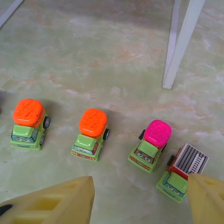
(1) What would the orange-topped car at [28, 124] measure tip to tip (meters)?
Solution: Approximately 0.053 m
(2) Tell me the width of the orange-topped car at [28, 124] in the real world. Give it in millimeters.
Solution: Approximately 34 mm
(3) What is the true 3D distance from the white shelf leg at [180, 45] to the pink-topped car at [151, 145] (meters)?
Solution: Approximately 0.107 m
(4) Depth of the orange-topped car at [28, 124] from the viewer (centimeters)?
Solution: Approximately 18.4 cm
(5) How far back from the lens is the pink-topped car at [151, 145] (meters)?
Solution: Approximately 0.184 m
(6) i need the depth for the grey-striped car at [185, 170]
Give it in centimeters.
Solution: Approximately 16.9 cm
